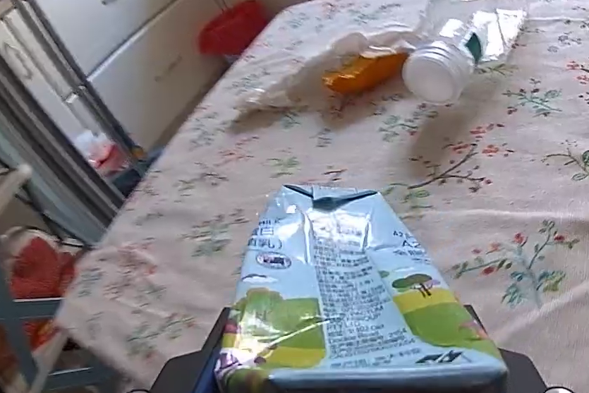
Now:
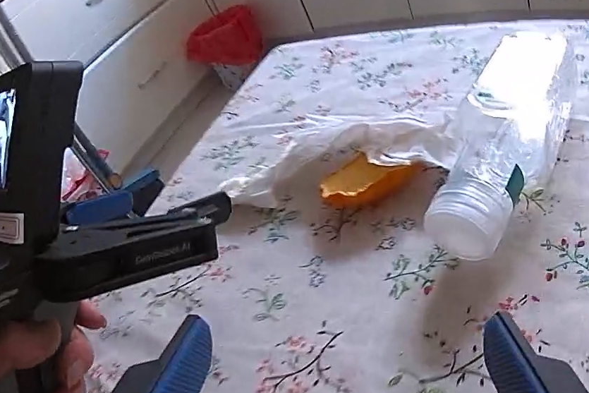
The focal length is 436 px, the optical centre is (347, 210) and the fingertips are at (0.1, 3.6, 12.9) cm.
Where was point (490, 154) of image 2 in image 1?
[452, 26]
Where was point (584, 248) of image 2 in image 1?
[538, 93]
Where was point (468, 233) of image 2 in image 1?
[437, 75]
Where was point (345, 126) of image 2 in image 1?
[343, 37]
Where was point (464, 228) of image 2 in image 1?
[434, 70]
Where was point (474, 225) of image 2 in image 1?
[441, 66]
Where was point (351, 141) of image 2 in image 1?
[348, 48]
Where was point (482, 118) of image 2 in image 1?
[446, 6]
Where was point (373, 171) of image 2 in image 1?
[366, 62]
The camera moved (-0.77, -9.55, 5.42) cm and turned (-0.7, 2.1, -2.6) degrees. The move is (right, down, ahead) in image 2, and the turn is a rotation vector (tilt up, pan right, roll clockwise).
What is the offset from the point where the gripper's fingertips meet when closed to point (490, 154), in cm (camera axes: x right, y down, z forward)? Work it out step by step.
In image 1: (452, 26)
Lens distortion: too large to triangulate
Depth by eye: about 21.7 cm
Right of the camera: about 7.5 cm
Down from the camera: about -2.9 cm
From the fingertips = (right, down, depth) - fingertips = (7.5, -2.9, 21.7) - (0.1, 3.6, 12.9) = (7.4, -6.5, 8.8) cm
Between the fingers? no
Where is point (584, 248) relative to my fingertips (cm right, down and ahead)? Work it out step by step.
In image 1: (538, 93)
Lens distortion: too large to triangulate
Depth by eye: about 20.9 cm
Right of the camera: about 12.8 cm
Down from the camera: about 2.1 cm
From the fingertips = (right, down, depth) - fingertips = (12.8, 2.1, 20.9) - (0.1, 3.6, 12.9) = (12.7, -1.5, 8.0) cm
Between the fingers? no
